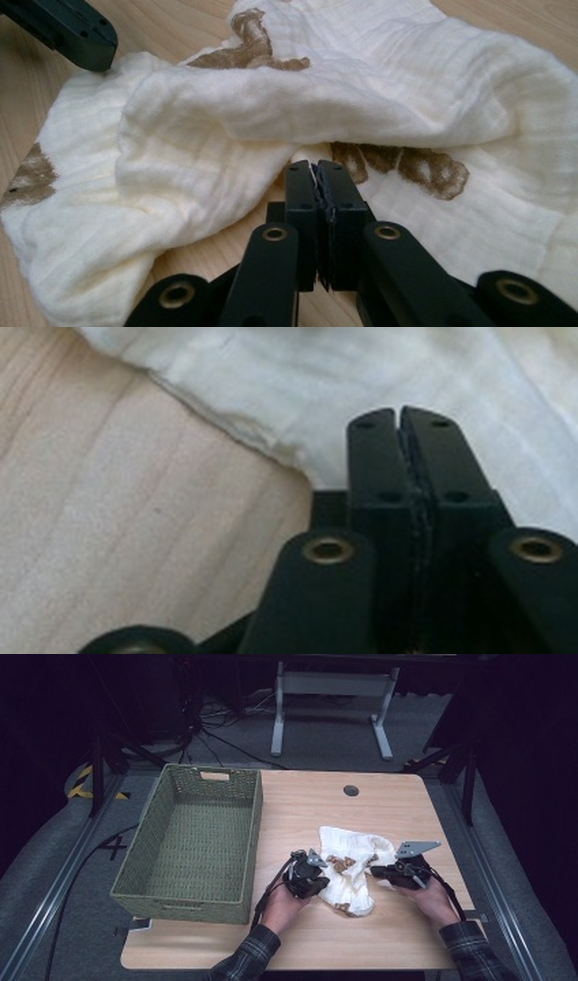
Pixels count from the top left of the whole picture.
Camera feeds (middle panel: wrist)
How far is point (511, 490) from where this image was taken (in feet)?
0.385

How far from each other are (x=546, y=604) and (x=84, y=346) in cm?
11.9

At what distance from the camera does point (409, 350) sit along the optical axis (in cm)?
13.2

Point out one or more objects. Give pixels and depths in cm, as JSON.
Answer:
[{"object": "cloth", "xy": [514, 346], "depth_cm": 13.8}]

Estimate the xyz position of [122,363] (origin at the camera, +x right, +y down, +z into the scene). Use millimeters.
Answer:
(-38, -30, 140)

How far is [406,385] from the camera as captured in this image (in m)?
0.129

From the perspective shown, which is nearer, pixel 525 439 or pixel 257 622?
pixel 257 622

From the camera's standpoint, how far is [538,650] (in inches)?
2.38

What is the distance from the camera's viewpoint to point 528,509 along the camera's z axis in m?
0.115

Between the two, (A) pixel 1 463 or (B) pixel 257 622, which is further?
(A) pixel 1 463

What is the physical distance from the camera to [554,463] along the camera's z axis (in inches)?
4.84

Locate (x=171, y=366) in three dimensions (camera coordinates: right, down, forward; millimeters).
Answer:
(-27, -29, 137)

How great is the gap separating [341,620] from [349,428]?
48 mm

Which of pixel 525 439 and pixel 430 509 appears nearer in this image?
pixel 430 509

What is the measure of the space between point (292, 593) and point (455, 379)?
80mm

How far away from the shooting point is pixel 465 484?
8.3 centimetres

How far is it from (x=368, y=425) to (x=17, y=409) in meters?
0.079

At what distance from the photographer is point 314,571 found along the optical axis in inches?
2.86
